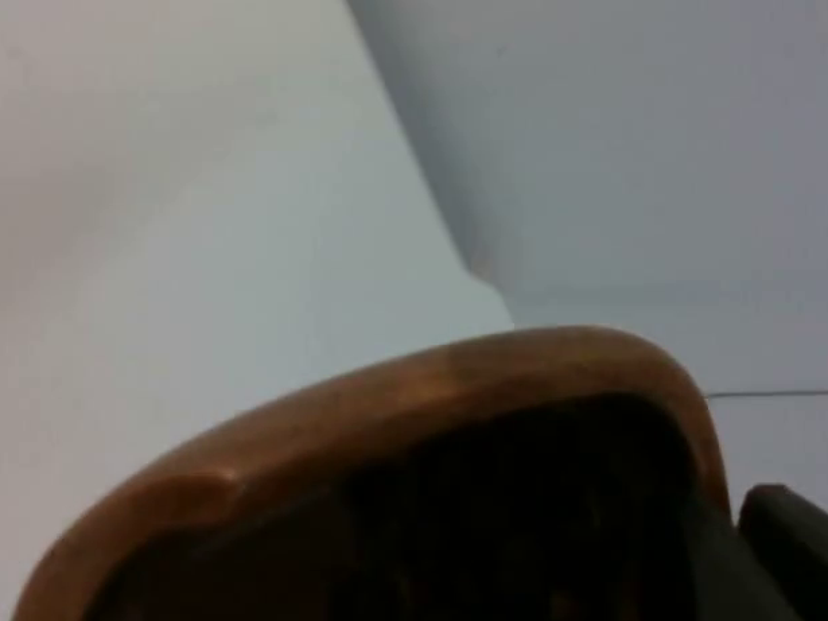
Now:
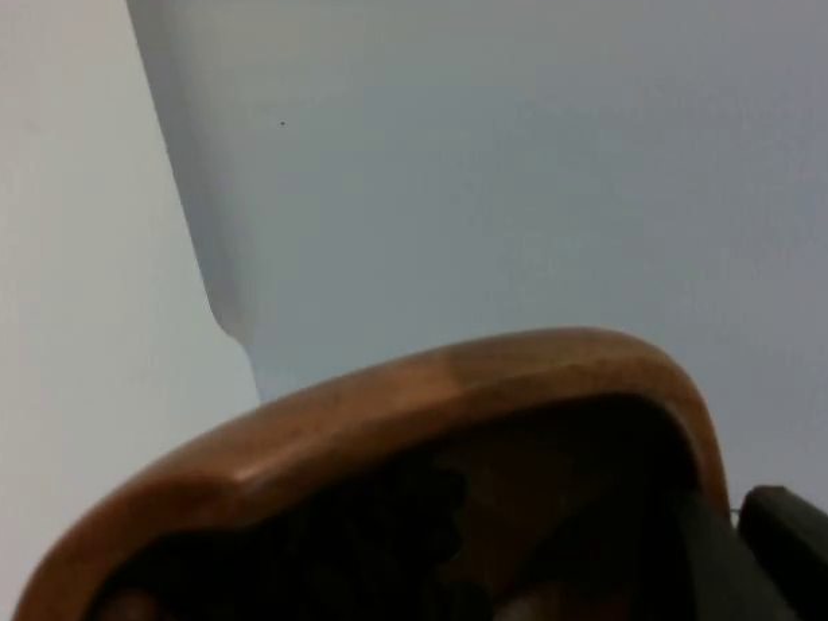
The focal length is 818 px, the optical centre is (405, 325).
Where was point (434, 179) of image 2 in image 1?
[670, 67]
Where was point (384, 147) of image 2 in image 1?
[607, 46]
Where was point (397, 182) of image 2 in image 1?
[629, 81]
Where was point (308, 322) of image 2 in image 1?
[557, 252]
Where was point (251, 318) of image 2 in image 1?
[497, 259]
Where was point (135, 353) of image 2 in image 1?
[394, 313]
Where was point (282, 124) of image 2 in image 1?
[494, 52]
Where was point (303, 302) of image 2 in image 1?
[547, 232]
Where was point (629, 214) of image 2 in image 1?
out of view
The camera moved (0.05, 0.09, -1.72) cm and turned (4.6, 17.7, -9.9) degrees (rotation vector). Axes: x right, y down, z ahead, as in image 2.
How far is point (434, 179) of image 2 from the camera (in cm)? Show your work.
Match in image 1: (670, 67)
Lens distortion: small
Corrected for the turn = (670, 67) rotated by (-4.6, -17.7, 9.9) degrees = (439, 174)
Disparity in x = 439 - 434 = 5 px, too small to triangulate
Depth by eye ≈ 52.0 cm
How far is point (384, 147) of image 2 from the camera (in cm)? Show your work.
Match in image 1: (607, 46)
Lens distortion: small
Corrected for the turn = (607, 46) rotated by (-4.6, -17.7, 9.9) degrees = (386, 141)
Disparity in y = 141 - 147 = -6 px, too small to triangulate
Depth by eye ≈ 52.6 cm
